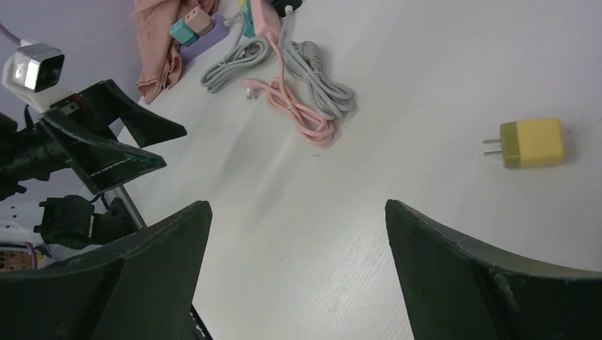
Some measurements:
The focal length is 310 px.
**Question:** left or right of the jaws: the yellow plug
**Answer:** right

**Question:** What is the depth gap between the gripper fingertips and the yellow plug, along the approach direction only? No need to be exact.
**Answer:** 12 centimetres

